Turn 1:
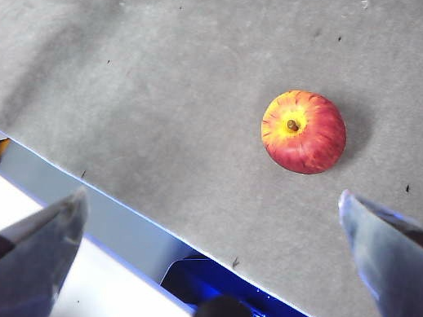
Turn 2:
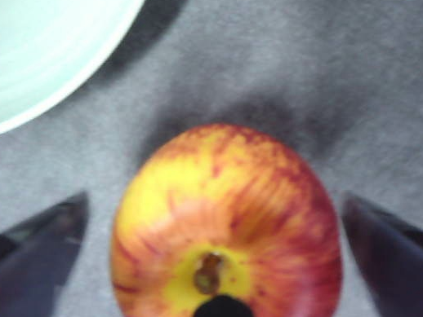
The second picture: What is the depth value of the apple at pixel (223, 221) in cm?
9.0
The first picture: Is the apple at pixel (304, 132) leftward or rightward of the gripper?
right
